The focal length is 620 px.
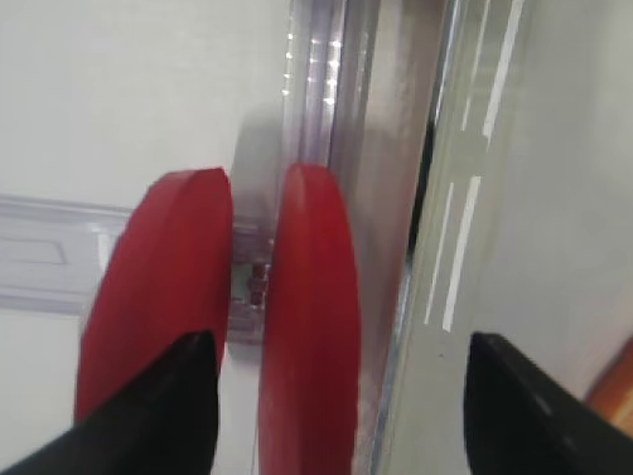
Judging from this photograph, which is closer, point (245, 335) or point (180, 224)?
point (180, 224)

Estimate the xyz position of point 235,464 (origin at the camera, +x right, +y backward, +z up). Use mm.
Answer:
(-27, -210, -75)

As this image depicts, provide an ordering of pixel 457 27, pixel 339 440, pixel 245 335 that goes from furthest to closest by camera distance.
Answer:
pixel 245 335
pixel 457 27
pixel 339 440

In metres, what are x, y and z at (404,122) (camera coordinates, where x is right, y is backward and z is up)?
(0.024, -0.164, 0.031)

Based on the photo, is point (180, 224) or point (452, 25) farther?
point (452, 25)

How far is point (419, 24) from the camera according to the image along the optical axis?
15.6 centimetres

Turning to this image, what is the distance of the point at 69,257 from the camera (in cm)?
18.3

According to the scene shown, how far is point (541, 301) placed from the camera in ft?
0.595

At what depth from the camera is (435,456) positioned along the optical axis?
0.203 metres

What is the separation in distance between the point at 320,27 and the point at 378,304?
0.080 meters

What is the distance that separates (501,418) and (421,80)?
0.094 metres

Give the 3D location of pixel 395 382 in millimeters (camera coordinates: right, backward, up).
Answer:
(24, -190, -44)

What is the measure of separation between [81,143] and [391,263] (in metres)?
0.093

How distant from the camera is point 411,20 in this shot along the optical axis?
0.156 m

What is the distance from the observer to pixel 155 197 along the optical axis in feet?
0.396

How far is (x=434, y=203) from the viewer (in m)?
0.170

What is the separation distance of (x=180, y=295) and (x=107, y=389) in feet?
0.074

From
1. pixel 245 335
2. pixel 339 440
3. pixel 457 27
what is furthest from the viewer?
pixel 245 335

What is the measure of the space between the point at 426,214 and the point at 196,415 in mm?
90

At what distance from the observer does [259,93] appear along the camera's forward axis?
165 millimetres

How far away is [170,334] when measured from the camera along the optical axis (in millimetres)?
112

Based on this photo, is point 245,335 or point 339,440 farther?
point 245,335
